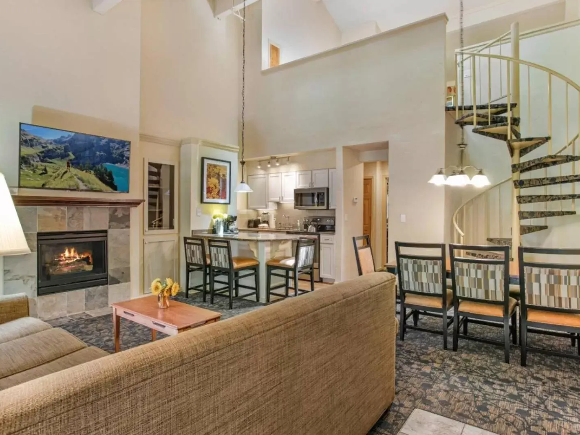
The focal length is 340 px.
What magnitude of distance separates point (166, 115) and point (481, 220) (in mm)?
5228

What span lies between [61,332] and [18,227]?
1.05 metres

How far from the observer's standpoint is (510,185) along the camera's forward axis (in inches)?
188

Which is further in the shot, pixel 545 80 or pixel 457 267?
pixel 545 80

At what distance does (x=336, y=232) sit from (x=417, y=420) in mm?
3950

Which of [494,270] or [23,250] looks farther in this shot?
[494,270]

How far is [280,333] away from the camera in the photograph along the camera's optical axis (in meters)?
1.17

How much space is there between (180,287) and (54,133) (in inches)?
110

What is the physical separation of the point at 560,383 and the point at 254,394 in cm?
248

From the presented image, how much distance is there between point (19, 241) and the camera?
1.41 meters

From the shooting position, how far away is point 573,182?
12.2 ft

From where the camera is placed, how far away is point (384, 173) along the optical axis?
22.6 ft

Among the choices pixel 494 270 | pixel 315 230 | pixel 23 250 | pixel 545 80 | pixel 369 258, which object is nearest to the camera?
pixel 23 250

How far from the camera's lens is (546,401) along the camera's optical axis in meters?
2.10

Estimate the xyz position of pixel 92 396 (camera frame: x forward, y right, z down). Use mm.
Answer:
(744, -427, 387)

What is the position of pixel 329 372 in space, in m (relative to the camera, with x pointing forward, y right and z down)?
(1.40, 0.17, 0.65)

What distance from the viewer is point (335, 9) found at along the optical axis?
789 centimetres

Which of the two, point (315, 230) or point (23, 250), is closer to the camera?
point (23, 250)

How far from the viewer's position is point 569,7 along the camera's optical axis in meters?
5.36

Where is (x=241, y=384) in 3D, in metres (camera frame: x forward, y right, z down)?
(1.04, -0.15, 0.51)

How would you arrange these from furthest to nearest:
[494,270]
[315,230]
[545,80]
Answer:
1. [315,230]
2. [545,80]
3. [494,270]

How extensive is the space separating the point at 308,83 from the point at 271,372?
5.77 m

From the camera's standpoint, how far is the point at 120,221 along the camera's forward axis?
4.58 meters
